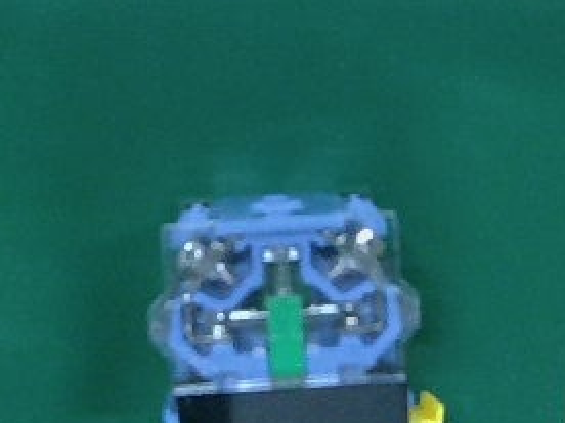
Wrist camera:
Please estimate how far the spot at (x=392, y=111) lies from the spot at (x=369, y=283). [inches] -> roughly 1.1 inches
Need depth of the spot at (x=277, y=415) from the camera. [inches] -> roughly 5.3 inches
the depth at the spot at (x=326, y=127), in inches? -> roughly 5.9 inches
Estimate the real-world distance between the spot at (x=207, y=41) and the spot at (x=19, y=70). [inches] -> roughly 1.1 inches
